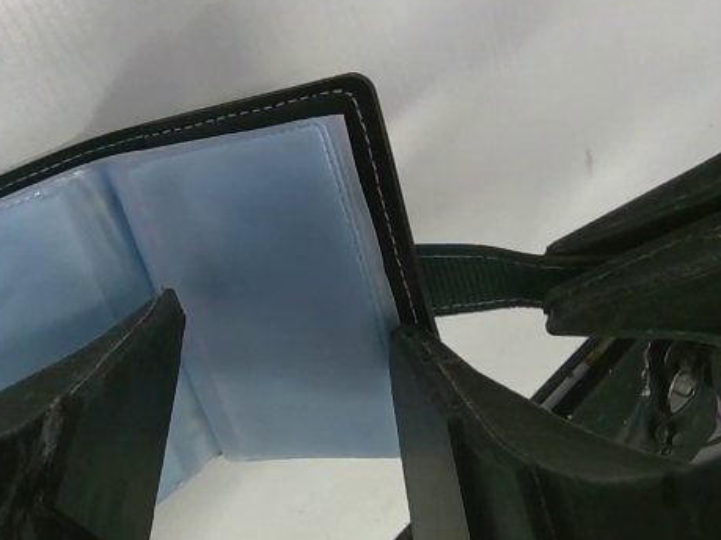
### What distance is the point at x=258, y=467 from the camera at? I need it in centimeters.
Roughly 20.3 cm.

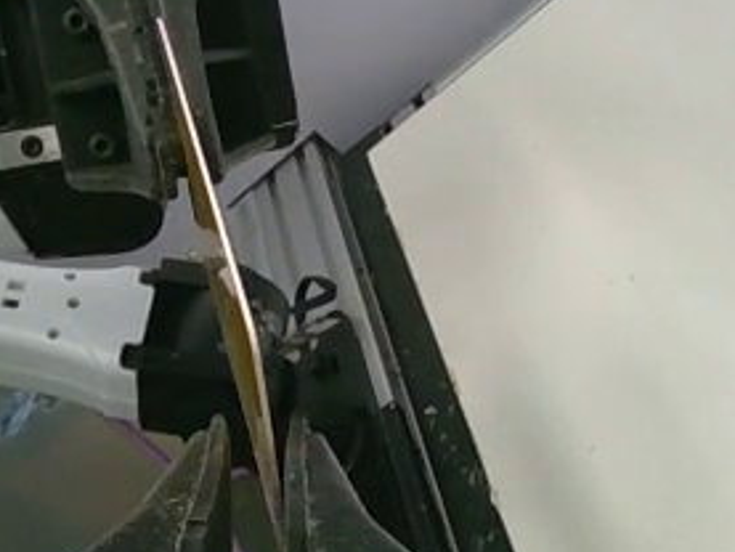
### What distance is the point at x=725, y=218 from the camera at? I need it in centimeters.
Roughly 50.5 cm.

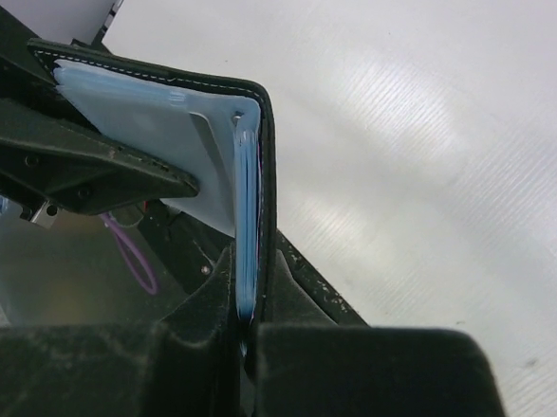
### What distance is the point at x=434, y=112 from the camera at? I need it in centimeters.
Roughly 36.7 cm.

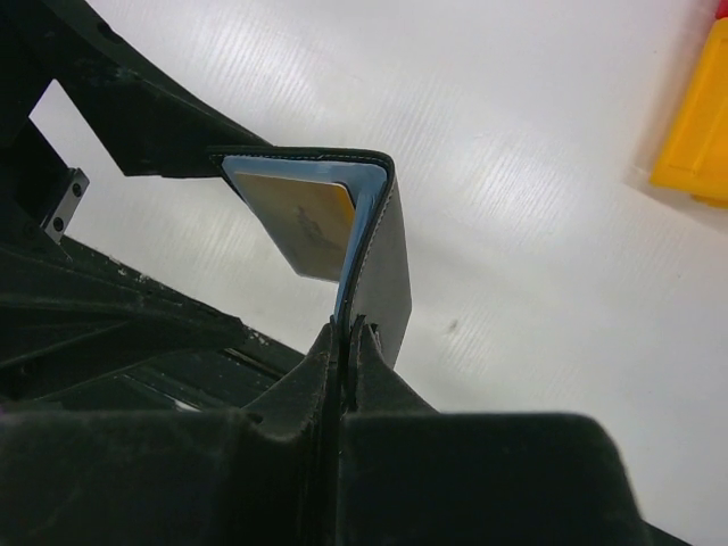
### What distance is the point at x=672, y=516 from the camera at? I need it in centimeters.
Roughly 42.6 cm.

